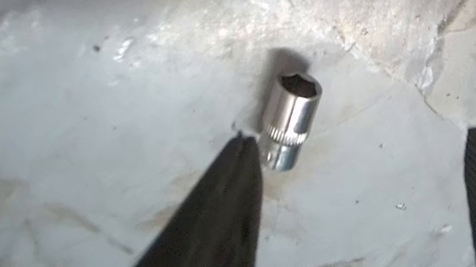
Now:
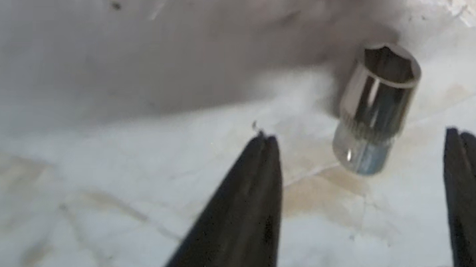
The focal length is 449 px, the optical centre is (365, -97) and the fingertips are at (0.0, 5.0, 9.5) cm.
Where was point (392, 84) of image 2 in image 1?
[305, 100]
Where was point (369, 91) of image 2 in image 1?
[287, 107]
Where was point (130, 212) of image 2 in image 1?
[84, 224]
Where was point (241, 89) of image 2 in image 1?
[187, 112]
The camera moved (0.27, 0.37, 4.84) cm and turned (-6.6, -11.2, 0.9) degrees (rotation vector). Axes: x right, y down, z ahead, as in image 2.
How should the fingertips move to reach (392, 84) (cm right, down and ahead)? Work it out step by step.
In image 1: (305, 100)
Lens distortion: small, but non-square pixels can throw off triangulation
Depth ≈ 9.7 cm
Right of the camera ≈ 0.6 cm
Down from the camera ≈ 3.7 cm
From the fingertips = (right, down, depth) - fingertips = (0.6, 3.7, 9.7) - (0.0, 5.0, 9.5) = (0.6, -1.3, 0.2) cm
Between the fingers? maybe
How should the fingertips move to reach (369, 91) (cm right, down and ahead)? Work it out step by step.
In image 1: (287, 107)
Lens distortion: small, but non-square pixels can throw off triangulation
Depth ≈ 9.8 cm
Right of the camera ≈ 0.1 cm
Down from the camera ≈ 3.8 cm
From the fingertips = (right, down, depth) - fingertips = (0.1, 3.8, 9.8) - (0.0, 5.0, 9.5) = (0.1, -1.2, 0.3) cm
Between the fingers? maybe
